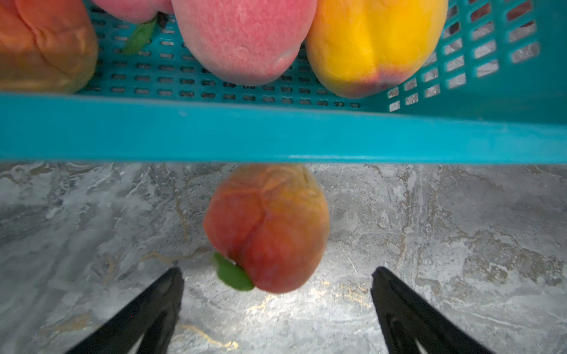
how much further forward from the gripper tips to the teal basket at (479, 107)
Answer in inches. 1.9in.
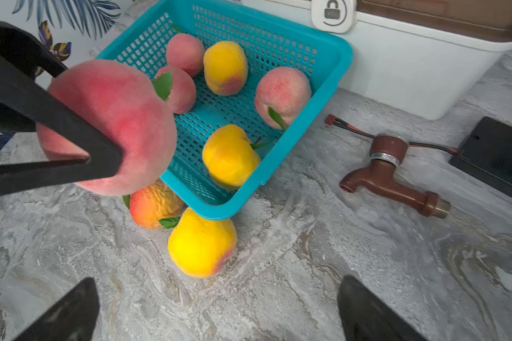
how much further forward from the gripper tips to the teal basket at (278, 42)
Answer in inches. 12.7in.
